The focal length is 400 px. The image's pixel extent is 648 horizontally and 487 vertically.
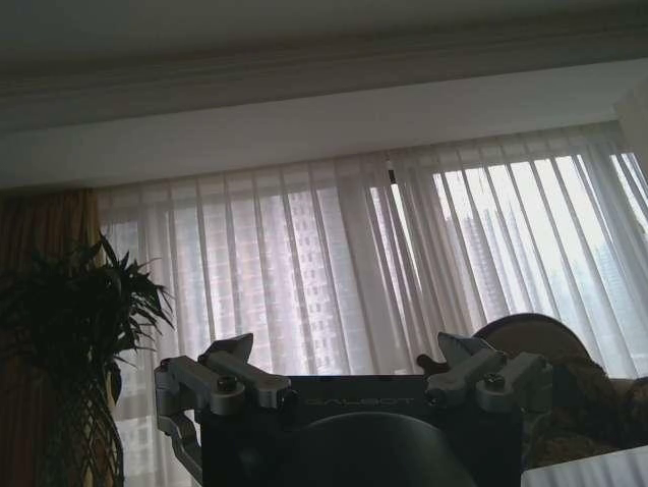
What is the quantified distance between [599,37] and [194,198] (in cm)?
249.1

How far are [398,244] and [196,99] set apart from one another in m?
1.50

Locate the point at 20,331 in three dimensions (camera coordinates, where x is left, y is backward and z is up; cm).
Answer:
(121.7, -159.4, -35.4)

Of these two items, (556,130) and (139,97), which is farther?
(556,130)

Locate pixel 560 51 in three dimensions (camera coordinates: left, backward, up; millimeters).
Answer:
(-1216, -2045, 988)

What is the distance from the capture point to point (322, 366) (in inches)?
94.32

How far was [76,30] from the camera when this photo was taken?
1.65m

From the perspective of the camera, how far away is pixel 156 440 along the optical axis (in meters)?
2.24

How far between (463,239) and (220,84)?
179.8cm

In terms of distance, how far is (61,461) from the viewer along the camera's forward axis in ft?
5.08

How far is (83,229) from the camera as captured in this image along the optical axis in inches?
95.37

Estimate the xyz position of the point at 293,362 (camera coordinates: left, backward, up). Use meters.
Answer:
(0.182, -2.395, -0.713)

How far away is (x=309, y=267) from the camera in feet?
8.41

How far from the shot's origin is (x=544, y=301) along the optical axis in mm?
2597

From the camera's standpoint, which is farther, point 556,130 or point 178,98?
point 556,130

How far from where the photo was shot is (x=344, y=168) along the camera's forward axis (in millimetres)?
2770

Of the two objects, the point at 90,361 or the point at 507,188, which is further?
the point at 507,188

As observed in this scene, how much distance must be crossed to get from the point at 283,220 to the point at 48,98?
4.541 feet

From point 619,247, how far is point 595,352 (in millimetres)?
777

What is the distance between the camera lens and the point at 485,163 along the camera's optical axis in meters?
2.87

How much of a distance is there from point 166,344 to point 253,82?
1.59 meters
